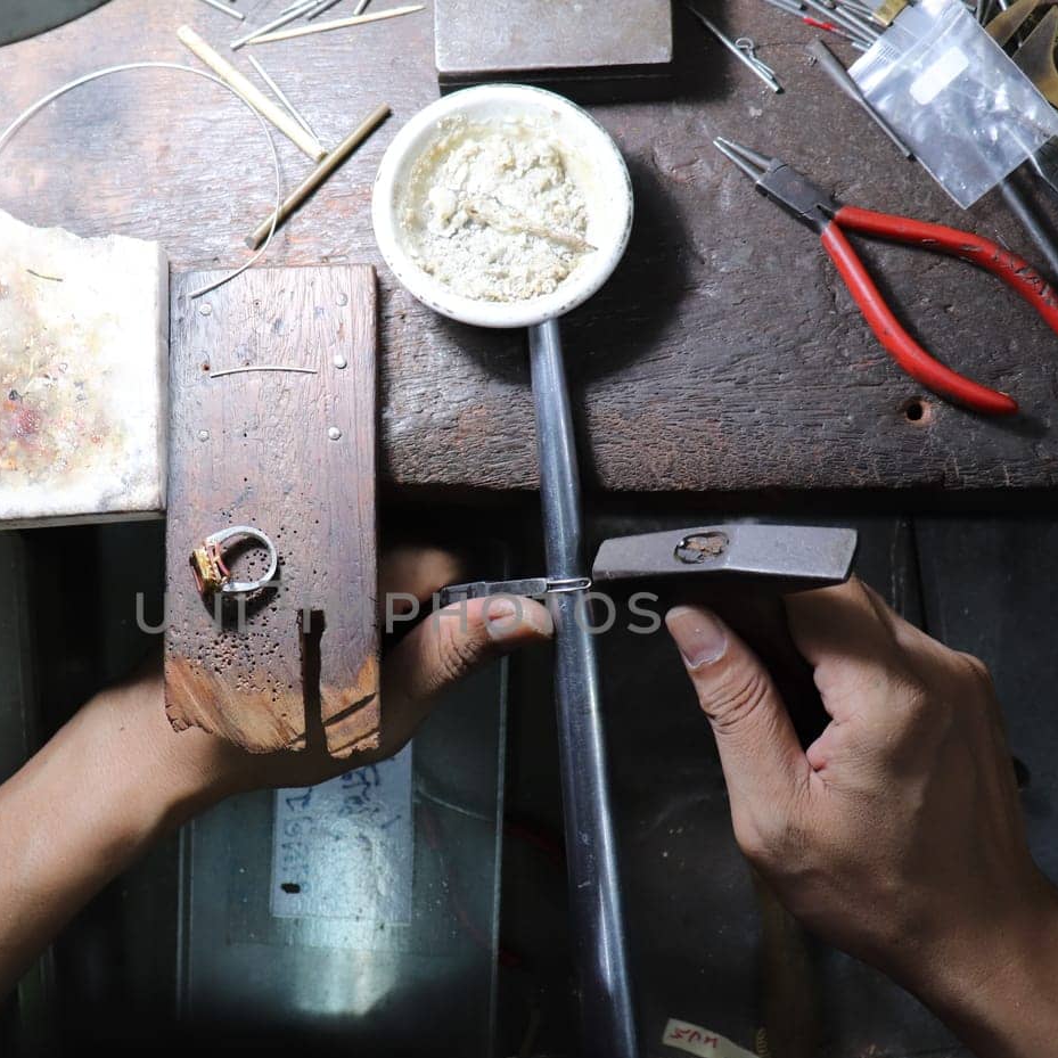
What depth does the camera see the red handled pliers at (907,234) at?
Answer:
about 45.6 cm
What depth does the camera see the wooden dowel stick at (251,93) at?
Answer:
about 47.2 cm
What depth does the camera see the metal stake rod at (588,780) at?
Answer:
about 44.7 cm
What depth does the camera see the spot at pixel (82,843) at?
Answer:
about 49.2 cm
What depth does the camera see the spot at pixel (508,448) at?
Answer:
about 46.4 cm
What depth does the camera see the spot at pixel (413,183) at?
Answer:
about 45.1 cm
